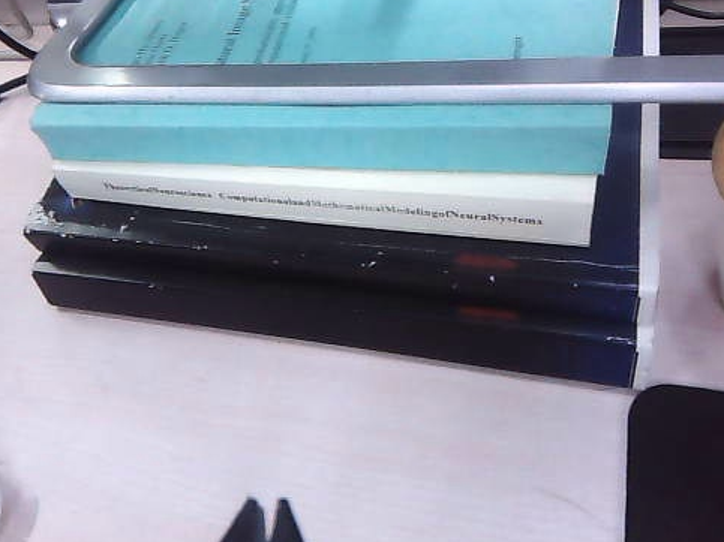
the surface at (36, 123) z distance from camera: 0.309 m
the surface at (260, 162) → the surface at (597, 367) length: 0.165 m
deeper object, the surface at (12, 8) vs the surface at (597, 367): the surface at (12, 8)
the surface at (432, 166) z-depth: 0.276 m
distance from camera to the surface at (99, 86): 0.304 m
